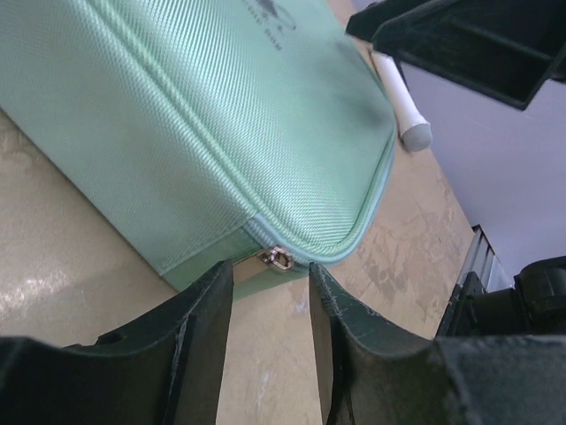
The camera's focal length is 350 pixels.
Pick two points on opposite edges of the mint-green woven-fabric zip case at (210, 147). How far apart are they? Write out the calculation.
True size ≈ 21.6 cm
Edges: (39, 147), (393, 147)
Apparent size = 393 - 39 = 354 px
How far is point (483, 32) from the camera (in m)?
0.162
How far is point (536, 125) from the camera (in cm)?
62.1
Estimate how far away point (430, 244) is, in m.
0.506
